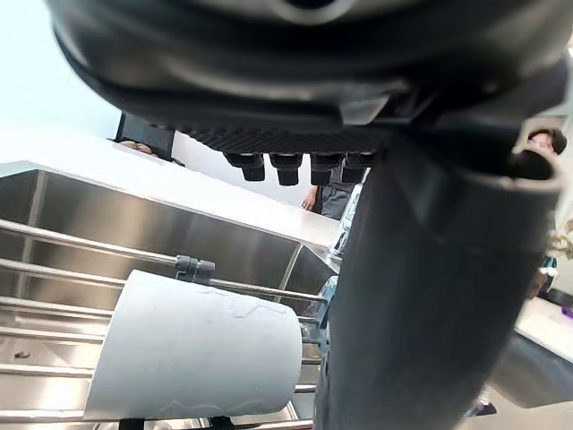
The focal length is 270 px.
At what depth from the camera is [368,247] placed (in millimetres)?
60

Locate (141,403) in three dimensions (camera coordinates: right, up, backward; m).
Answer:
(-0.076, -0.084, -0.127)

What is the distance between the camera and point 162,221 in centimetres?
37.1

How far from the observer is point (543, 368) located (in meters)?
0.394

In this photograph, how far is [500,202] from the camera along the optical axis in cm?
4.4

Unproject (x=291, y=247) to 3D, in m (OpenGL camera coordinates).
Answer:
(-0.016, -0.034, -0.472)

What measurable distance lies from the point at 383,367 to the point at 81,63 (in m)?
0.083

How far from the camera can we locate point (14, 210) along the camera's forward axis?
0.269 metres

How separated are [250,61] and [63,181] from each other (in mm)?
392

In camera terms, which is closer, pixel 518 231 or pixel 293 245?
pixel 518 231

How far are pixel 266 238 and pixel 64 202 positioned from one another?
0.873 ft

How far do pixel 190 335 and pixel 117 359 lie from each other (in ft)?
0.103

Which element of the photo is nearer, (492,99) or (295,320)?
(492,99)

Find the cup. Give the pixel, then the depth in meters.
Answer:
(192, 350), 0.135 meters

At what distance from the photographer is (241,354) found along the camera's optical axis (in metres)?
0.145

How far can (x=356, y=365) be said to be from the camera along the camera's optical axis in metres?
0.067

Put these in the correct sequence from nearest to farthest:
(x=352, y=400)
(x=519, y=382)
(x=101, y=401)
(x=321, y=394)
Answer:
(x=352, y=400)
(x=321, y=394)
(x=101, y=401)
(x=519, y=382)

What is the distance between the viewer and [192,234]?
1.284 feet
